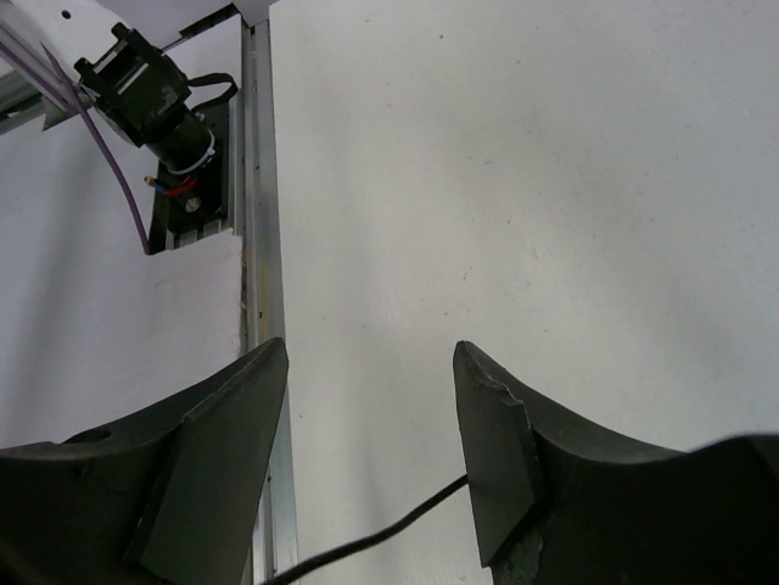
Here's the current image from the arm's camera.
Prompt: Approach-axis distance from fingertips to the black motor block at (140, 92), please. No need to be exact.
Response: 13 inches

